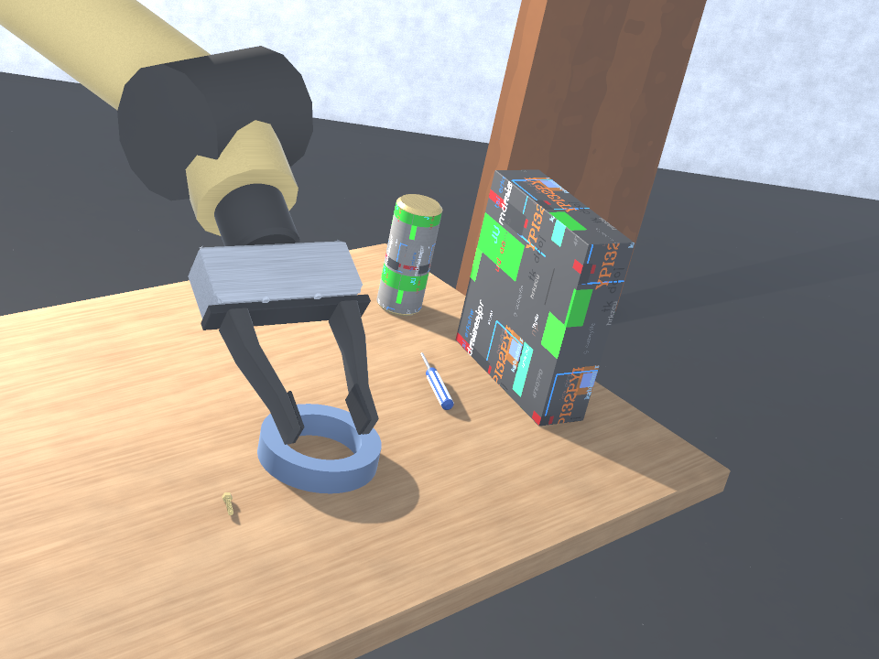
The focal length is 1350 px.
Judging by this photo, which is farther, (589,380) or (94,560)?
(589,380)

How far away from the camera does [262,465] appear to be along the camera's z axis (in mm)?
1233

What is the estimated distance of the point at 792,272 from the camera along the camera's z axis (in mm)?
4139

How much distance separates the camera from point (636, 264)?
3.950 m

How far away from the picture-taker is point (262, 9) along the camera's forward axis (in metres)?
4.315

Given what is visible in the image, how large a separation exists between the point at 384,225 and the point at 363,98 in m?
0.829

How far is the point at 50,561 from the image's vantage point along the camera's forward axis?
1.060 m

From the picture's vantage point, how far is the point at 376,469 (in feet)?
4.143

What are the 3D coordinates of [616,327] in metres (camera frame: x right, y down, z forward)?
(0.467, -0.006, 3.545)

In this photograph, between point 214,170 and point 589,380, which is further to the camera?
point 589,380

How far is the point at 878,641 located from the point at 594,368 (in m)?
1.455

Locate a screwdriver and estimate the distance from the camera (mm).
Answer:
[438, 386], 1402 mm

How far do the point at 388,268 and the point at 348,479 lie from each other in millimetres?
378

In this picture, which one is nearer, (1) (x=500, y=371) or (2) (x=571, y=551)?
(2) (x=571, y=551)

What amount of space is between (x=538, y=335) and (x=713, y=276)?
2698mm

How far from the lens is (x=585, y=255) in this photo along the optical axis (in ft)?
4.282

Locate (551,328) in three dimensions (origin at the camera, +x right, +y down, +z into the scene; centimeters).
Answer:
(11.4, -0.1, 136.3)

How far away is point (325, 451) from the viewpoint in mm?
1275
